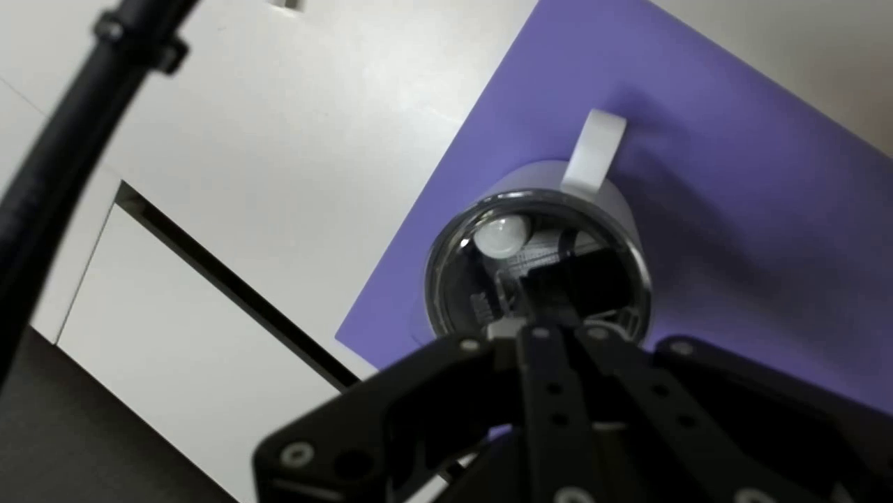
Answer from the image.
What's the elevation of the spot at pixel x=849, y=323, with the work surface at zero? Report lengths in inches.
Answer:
0.0 inches
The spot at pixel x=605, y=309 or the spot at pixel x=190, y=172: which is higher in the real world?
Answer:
The spot at pixel x=605, y=309
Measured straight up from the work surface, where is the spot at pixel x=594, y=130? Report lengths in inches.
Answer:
3.1 inches
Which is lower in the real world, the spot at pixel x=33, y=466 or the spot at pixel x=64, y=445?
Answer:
The spot at pixel x=64, y=445
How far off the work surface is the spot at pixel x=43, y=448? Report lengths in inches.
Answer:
1.9 inches
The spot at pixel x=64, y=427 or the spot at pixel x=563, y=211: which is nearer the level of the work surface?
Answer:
The spot at pixel x=64, y=427
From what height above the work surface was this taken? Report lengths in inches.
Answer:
10.9 inches
